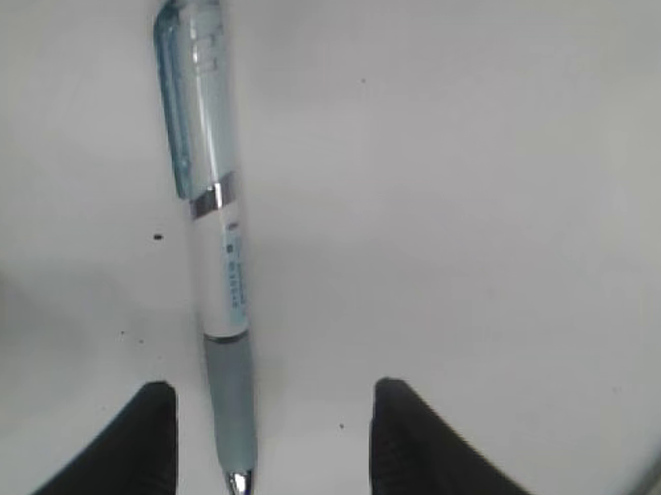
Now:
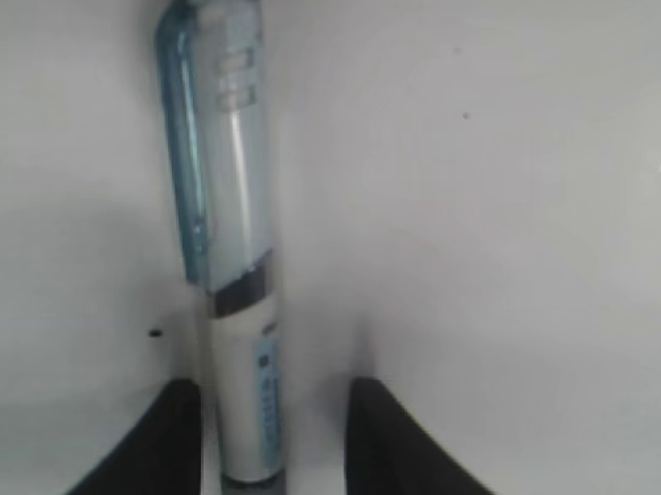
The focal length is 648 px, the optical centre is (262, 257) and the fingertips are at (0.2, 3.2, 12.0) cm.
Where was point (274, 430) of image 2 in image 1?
[239, 300]
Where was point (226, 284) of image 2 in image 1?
[202, 193]
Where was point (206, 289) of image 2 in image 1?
[190, 200]
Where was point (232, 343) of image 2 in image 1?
[207, 235]
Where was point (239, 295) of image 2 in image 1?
[211, 200]
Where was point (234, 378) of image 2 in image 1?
[209, 261]
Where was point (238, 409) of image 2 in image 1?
[212, 284]
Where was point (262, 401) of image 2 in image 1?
[229, 278]
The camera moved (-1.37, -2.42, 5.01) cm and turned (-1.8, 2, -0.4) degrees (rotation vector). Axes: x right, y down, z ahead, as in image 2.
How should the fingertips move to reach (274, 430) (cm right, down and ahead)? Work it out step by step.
Match in image 1: (239, 300)
Lens distortion: small
Without the rotation = (239, 300) rotated by (1.8, -2, 0.4) degrees = (216, 279)
Shift in y = 279 - 430 = -151 px
Pixels from centre = 279 - 257 = 22 px
Depth = (focal length * move down - pixels from centre * move ahead) / shift = (648 * (-2.42) - 22 * 5.01) / (-151) = (-1568.16 - 110.22) / (-151) = -1678.38 / (-151) = 11.1 cm
Right of the camera = (x - centre x) * depth / focal length = (274 - 262) * 11.1 / 648 = 0.2 cm
Down from the camera = (y - centre y) * depth / focal length = (430 - 257) * 11.1 / 648 = 3.0 cm
Offset = (right, down, depth) - fingertips = (0.2, 3.0, 11.1) - (0.2, 3.2, 12.0) = (0.0, -0.2, -0.9) cm
Would the fingertips close on that exact spot? yes
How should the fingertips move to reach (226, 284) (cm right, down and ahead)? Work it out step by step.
Match in image 1: (202, 193)
Lens distortion: small
Without the rotation = (202, 193) rotated by (1.8, -2, 0.4) degrees = (179, 172)
Shift in y = 172 - 284 = -112 px
Pixels from centre = 172 - 257 = -85 px
Depth = (focal length * move down - pixels from centre * move ahead) / shift = (648 * (-2.42) - (-85) * 5.01) / (-112) = (-1568.16 - (-425.85)) / (-112) = -1142.31 / (-112) = 10.2 cm
Right of the camera = (x - centre x) * depth / focal length = (226 - 262) * 10.2 / 648 = -0.6 cm
Down from the camera = (y - centre y) * depth / focal length = (284 - 257) * 10.2 / 648 = 0.4 cm
Offset = (right, down, depth) - fingertips = (-0.6, 0.4, 10.2) - (0.2, 3.2, 12.0) = (-0.8, -2.8, -1.8) cm
Would the fingertips close on that exact spot? no
